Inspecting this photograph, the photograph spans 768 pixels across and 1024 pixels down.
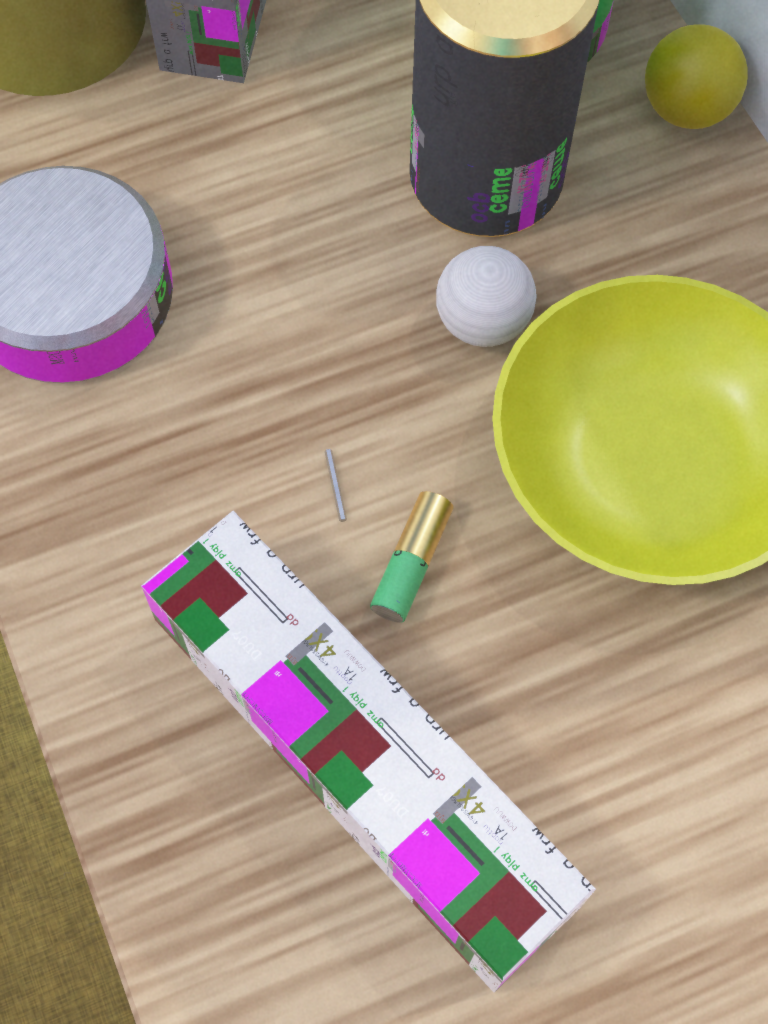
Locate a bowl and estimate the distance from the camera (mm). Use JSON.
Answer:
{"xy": [643, 428], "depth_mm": 605}

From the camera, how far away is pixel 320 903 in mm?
536

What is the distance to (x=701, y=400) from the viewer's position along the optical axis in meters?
0.610

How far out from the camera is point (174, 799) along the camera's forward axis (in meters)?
0.550

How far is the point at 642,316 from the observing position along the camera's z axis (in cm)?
60.7

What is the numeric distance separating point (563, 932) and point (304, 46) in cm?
39.6

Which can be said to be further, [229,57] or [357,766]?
[229,57]

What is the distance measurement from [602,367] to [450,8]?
154mm

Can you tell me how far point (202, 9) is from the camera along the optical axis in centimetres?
63.3

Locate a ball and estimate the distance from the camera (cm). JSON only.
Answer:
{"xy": [696, 76], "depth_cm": 63.0}

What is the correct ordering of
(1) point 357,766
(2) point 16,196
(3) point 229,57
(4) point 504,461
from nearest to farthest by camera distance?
(1) point 357,766
(4) point 504,461
(2) point 16,196
(3) point 229,57

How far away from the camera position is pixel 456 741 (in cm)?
55.9

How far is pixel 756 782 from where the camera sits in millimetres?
554

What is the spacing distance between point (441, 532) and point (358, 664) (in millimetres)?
75

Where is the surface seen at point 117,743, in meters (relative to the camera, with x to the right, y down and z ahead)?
(-0.097, 0.084, 0.558)

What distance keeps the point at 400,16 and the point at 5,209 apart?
0.675 feet

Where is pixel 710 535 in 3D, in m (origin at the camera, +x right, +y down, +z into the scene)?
(0.125, 0.009, 0.583)

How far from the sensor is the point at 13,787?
4.359 ft

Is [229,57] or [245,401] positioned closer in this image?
[245,401]
